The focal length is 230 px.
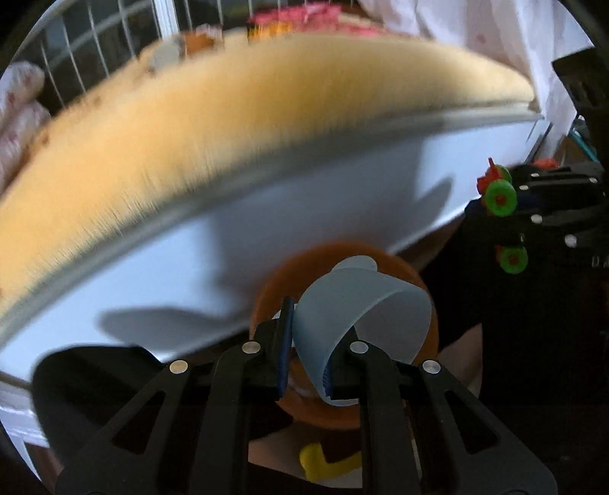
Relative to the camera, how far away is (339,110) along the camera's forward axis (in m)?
0.124

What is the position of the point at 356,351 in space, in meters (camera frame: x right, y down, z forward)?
(0.017, 0.036, 0.074)

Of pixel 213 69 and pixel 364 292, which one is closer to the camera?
pixel 364 292

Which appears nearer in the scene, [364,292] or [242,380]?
[242,380]

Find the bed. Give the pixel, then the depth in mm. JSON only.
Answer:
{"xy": [267, 126], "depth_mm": 112}

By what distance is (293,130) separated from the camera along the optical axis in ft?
0.395

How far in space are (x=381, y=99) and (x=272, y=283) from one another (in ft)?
0.774

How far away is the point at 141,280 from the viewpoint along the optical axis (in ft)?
0.674

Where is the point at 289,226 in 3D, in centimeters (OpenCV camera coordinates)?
(-2.0, -2.4, 26.7)

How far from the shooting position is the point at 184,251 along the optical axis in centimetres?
21.3

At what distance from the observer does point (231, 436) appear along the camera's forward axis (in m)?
0.041

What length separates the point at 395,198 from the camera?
333 mm

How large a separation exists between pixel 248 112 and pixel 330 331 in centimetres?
11.1

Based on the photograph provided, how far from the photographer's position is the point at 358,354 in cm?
7.2

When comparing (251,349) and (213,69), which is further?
(213,69)

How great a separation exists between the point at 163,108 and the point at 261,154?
67 mm

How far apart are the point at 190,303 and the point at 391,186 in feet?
1.046

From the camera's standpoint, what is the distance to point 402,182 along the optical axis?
304 mm
